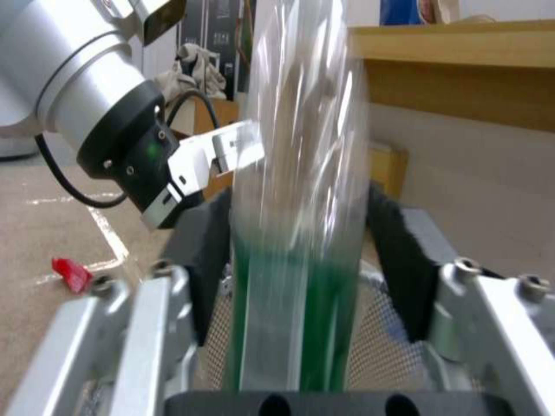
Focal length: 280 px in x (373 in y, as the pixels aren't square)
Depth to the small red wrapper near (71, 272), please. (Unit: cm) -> Looks like 85.9 cm.
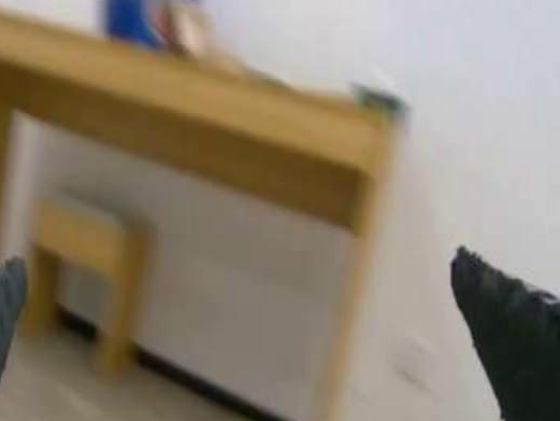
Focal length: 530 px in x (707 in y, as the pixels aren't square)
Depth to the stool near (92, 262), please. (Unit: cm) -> Looks like 165.2 cm.
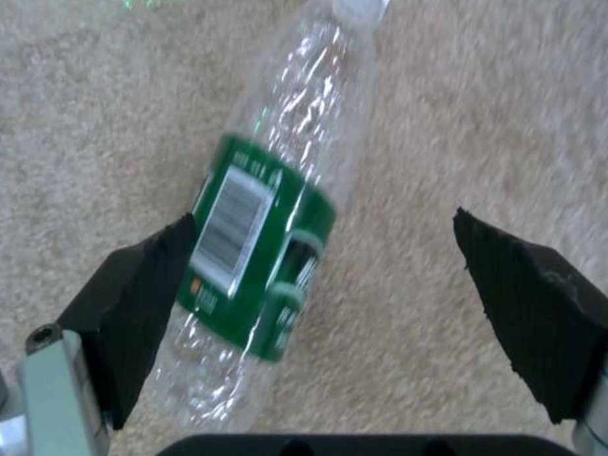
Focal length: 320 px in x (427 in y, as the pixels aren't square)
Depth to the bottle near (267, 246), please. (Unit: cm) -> Looks like 13.0 cm.
